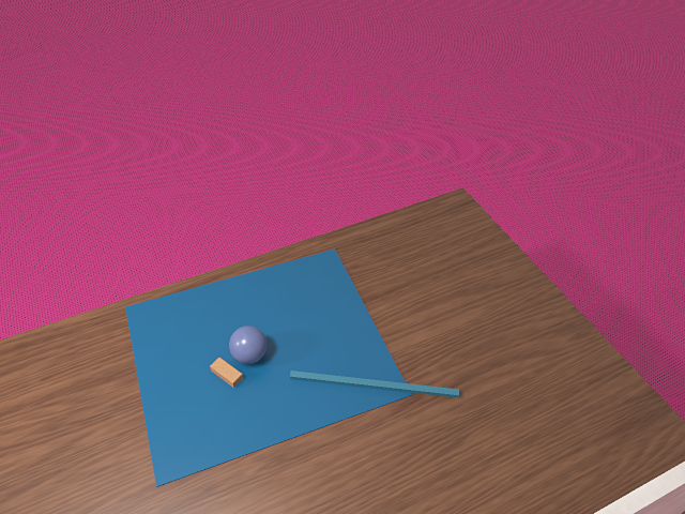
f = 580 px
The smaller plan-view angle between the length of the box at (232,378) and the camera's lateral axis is 37°.
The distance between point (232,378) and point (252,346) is 6.6 cm.
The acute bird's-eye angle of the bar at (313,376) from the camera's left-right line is 7°.
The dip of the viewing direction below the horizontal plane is 47°.
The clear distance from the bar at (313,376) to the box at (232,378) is 8.2 cm.
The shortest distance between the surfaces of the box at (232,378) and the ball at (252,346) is 1.3 cm.
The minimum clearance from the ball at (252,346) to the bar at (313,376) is 5.6 cm.
